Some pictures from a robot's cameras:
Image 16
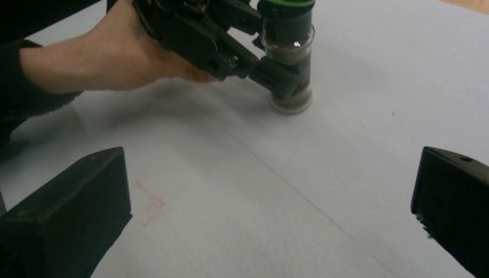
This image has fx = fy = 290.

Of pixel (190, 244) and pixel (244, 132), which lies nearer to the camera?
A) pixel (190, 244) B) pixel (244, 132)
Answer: A)
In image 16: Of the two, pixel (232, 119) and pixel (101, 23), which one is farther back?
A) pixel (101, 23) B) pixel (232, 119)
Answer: B)
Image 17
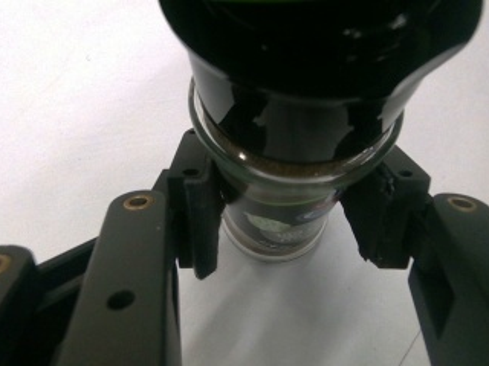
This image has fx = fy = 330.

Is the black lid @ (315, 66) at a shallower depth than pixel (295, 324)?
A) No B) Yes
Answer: B)
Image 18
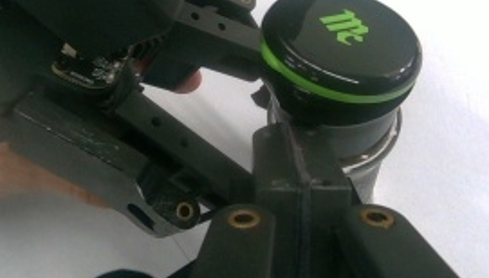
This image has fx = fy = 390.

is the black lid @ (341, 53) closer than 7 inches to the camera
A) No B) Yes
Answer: B)
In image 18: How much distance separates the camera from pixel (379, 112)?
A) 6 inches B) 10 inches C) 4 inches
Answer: C)
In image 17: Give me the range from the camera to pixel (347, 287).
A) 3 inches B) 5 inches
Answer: B)
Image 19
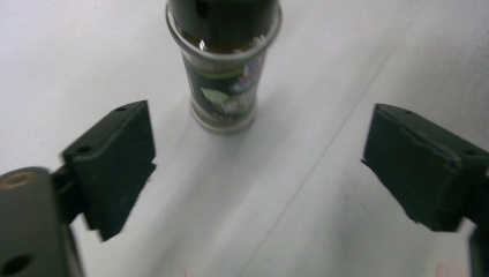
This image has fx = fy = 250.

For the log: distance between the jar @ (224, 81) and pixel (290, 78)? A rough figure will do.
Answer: 3 inches
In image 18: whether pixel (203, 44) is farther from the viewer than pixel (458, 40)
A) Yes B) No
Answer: B)
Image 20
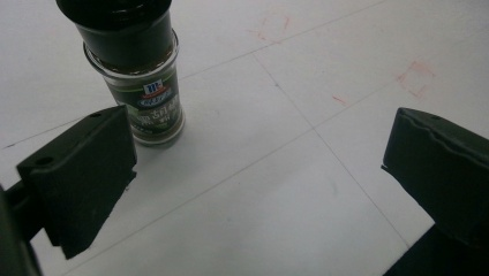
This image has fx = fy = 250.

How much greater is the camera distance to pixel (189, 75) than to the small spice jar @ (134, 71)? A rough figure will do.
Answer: 4 inches
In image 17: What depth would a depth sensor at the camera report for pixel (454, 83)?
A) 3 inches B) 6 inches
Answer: B)
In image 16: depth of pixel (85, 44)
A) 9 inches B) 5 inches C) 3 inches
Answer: A)
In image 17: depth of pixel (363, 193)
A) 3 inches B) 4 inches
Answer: A)
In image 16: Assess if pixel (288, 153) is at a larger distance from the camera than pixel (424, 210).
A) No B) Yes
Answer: B)
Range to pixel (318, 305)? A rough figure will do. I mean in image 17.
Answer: 5 inches
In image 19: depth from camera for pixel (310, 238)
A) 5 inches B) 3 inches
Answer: A)
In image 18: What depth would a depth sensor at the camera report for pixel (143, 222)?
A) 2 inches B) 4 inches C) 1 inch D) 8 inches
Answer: B)
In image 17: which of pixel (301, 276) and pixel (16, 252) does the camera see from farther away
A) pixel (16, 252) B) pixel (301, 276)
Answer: B)
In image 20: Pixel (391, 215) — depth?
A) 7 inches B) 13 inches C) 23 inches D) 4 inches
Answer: A)
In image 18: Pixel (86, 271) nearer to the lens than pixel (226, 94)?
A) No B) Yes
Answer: B)
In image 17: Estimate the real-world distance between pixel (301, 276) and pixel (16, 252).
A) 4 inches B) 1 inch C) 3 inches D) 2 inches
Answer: A)
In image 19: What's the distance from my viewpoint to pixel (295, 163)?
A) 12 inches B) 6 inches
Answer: B)
